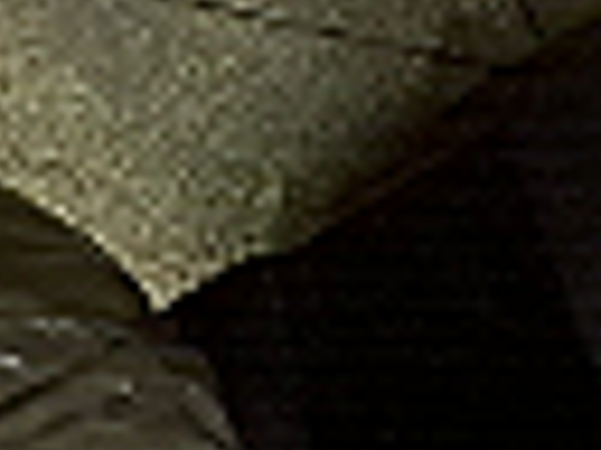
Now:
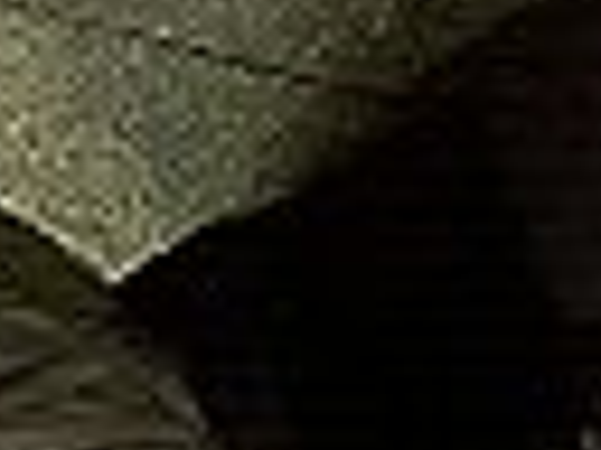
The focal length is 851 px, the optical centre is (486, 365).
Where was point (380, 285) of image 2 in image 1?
[407, 328]
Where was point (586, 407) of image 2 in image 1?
out of view
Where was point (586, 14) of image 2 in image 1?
out of view
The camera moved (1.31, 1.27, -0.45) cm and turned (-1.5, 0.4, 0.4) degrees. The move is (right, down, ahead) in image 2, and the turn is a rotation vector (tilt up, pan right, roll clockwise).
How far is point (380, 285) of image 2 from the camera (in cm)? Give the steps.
Match in image 1: (407, 328)
Lens distortion: small
With the camera's turn undone = (407, 328) rotated by (1.5, -0.4, -0.4) degrees = (401, 306)
Disparity in x = 401 - 380 = 21 px
Pixels from centre = 401 - 486 = -85 px
Depth = (focal length * move right - pixels from centre * move ahead) / disparity = (851 * 1.31 - (-85) * (-0.45)) / 21 = (1114.81 - 38.25) / 21 = 1076.56 / 21 = 51.3 cm
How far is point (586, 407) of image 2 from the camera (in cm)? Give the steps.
Match in image 1: out of view, so can't triangulate
Estimated depth ≈ 43.3 cm
